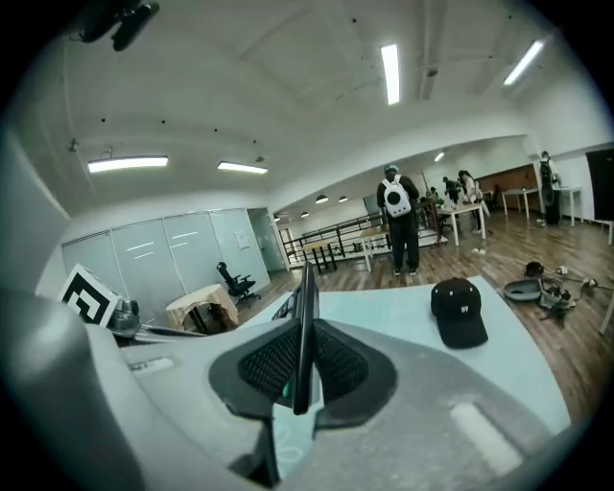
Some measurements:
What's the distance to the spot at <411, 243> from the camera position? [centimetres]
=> 189.3
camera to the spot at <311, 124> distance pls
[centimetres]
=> 290.5
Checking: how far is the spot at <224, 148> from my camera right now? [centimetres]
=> 266.7
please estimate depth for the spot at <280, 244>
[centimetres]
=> 471.4
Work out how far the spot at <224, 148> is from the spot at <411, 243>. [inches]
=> 164.9
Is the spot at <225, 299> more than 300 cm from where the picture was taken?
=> no
